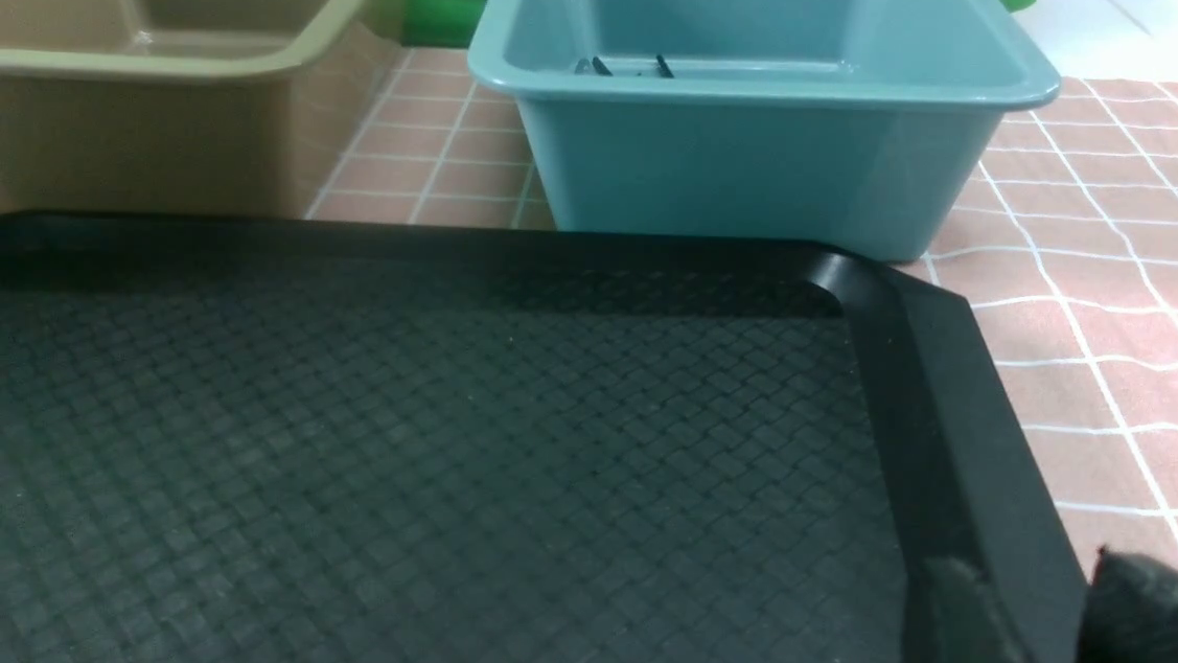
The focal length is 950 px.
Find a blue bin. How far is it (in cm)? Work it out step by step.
Position in the image: (810, 133)
Edges: (524, 123), (997, 123)
Size in the image = 997 - 524 = 473 px
True size ≈ 18.3 cm
Distance from the camera = focal length * true size / size in the image = 950 * 18.3 / 473 = 36.8 cm
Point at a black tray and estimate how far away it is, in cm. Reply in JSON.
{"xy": [476, 483], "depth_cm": 30.6}
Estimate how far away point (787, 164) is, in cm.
38.3
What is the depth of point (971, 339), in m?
0.340
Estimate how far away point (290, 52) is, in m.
0.361
